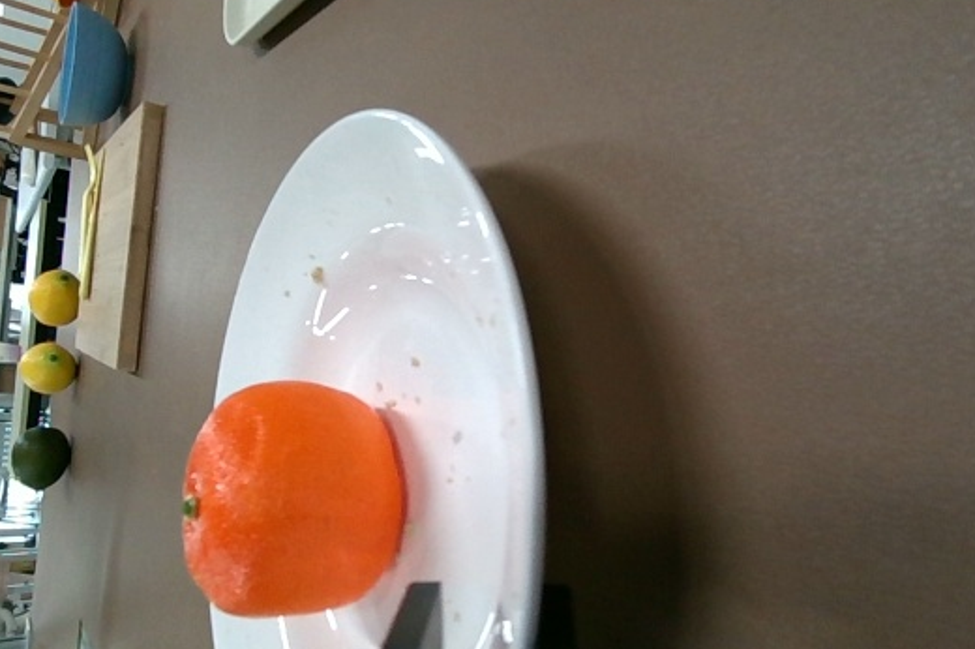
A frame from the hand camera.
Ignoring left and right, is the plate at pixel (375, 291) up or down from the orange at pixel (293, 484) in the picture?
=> up
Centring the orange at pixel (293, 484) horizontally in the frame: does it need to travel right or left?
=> right
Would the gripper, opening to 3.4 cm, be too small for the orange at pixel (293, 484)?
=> Yes
